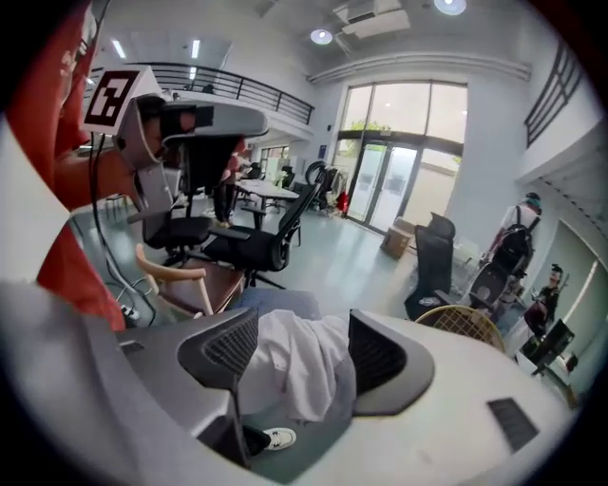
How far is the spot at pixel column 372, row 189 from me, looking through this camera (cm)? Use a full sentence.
In camera coordinates, the spot at pixel column 372, row 189 has a depth of 377.5cm.
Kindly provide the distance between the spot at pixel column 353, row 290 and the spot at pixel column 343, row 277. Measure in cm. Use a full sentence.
distance from the spot at pixel column 353, row 290 to the spot at pixel column 343, row 277 is roughly 25.3cm
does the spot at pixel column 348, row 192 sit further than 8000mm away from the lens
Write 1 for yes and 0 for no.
0
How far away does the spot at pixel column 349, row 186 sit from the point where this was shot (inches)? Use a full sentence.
The spot at pixel column 349, row 186 is at a depth of 167.8in.
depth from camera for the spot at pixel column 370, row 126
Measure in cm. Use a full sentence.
The spot at pixel column 370, row 126 appears at a camera distance of 332.3cm.
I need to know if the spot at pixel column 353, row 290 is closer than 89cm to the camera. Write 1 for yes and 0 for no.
0
